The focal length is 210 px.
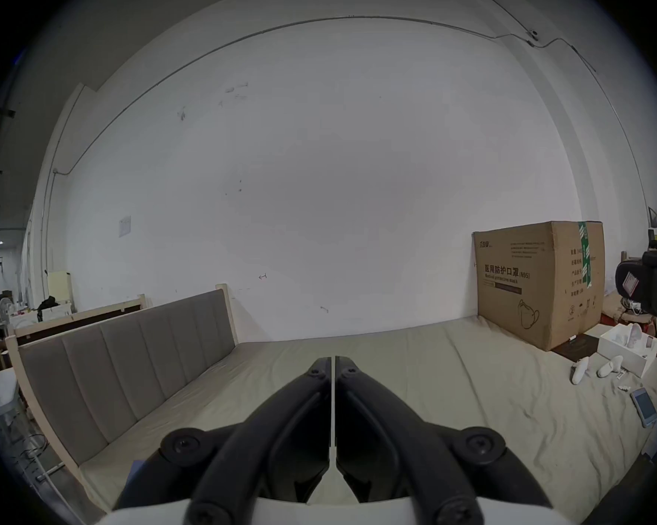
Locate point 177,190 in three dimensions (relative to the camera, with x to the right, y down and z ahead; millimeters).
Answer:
(-1089, -534, 1230)

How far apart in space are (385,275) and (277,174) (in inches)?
33.39

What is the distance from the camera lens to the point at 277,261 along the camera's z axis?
117.0cm

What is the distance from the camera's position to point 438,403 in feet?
1.475

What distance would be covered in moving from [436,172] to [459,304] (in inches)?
30.91

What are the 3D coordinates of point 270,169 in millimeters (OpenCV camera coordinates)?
(-343, -558, 1158)

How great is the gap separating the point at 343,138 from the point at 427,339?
118.0cm

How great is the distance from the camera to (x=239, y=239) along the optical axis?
1.190m

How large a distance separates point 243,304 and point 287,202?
2.167ft

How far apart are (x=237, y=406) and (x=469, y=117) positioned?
1984 millimetres

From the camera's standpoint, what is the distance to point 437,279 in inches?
42.74

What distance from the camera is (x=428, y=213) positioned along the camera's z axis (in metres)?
1.078

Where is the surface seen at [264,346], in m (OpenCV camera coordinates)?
(-0.359, 0.470, 1.094)

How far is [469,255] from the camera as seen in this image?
106.1 centimetres

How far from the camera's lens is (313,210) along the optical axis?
114.1 centimetres

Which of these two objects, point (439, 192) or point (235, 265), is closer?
point (439, 192)

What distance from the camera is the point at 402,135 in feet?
3.512

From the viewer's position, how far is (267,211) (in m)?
1.168

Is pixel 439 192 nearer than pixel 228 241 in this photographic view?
Yes

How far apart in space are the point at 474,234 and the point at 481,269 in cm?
20.9
